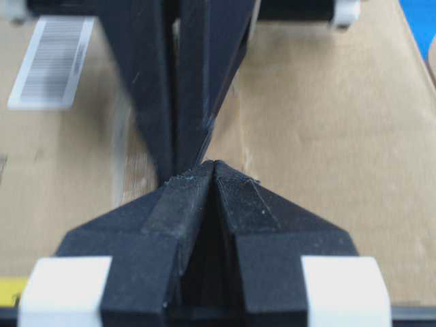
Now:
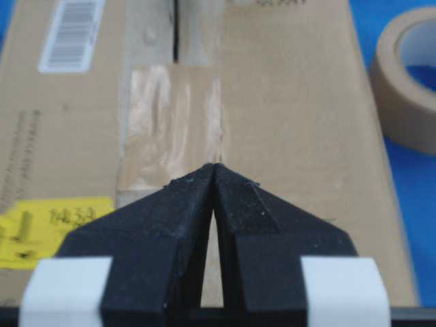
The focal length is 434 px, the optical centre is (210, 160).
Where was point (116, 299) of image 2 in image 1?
on the gripper
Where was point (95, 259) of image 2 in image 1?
on the gripper
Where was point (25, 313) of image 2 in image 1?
on the gripper
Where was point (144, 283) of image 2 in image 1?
on the gripper
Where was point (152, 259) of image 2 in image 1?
on the gripper
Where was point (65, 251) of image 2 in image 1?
on the gripper
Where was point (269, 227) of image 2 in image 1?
on the gripper
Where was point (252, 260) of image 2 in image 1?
on the gripper
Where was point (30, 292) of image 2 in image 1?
on the gripper
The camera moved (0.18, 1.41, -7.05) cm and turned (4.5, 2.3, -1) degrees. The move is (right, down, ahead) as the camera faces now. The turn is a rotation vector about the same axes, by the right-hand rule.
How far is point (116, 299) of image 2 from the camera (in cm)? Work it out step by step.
Same point in image 1: it moves with the camera, so can't triangulate
Depth by eye ≈ 6.0 cm
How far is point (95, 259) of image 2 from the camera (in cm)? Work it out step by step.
Same point in image 1: it moves with the camera, so can't triangulate
Depth by eye ≈ 6.6 cm
